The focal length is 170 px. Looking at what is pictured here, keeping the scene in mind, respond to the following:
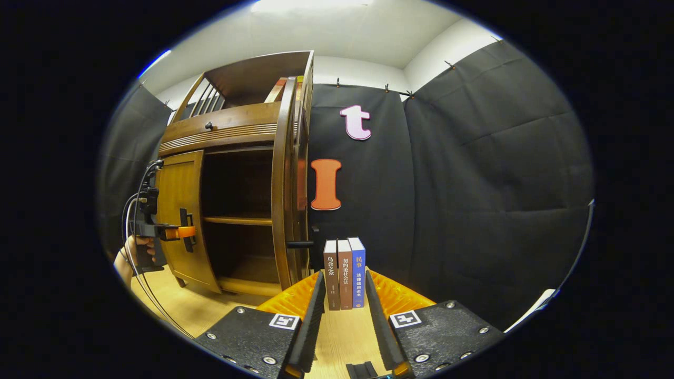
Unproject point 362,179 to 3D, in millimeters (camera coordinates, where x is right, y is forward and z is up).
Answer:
(148, 1025, 100)

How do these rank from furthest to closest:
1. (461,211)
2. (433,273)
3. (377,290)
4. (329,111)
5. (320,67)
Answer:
(320,67), (329,111), (433,273), (461,211), (377,290)

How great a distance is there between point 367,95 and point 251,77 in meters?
0.860

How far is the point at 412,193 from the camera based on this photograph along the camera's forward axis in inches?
40.10

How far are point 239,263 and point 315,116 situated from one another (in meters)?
1.104

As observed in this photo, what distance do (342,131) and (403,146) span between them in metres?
0.424

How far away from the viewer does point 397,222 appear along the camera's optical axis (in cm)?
100.8

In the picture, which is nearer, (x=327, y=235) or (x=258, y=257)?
(x=258, y=257)

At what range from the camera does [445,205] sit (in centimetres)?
80.0

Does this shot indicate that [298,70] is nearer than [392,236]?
Yes

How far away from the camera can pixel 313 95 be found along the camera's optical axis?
1.030 metres

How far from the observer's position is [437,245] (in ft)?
2.699

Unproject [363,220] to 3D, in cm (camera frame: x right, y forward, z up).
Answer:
(15.4, 101.0, -19.0)

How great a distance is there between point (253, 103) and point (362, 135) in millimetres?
761

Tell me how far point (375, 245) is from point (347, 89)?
129.7 centimetres

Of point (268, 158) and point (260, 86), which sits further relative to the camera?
point (260, 86)

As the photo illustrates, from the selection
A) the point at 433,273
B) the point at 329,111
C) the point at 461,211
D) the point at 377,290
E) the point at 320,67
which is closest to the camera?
the point at 377,290

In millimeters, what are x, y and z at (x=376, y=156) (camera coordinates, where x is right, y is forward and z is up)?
(246, 1039, 269)

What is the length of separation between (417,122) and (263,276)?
1381mm

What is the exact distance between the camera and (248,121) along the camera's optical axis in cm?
41.6

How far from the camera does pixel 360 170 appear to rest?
1028 mm

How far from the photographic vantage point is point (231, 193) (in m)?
0.751

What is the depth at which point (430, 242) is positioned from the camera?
0.870 m
